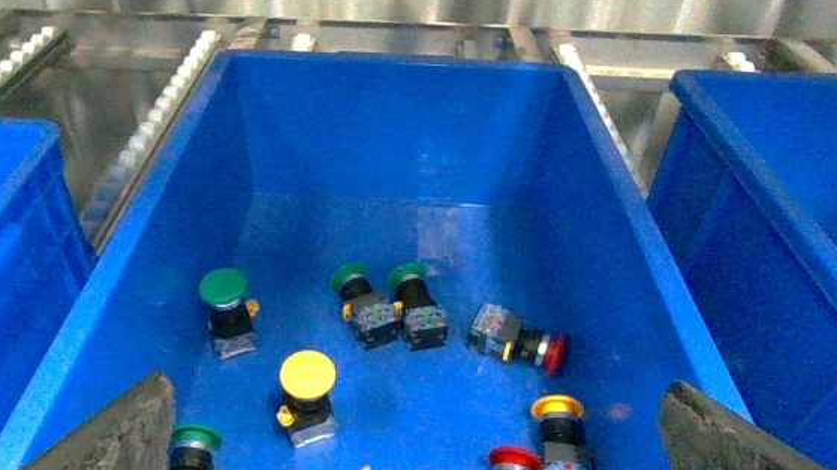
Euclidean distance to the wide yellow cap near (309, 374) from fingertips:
33.7 cm
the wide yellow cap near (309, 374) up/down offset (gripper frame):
21.5 cm down
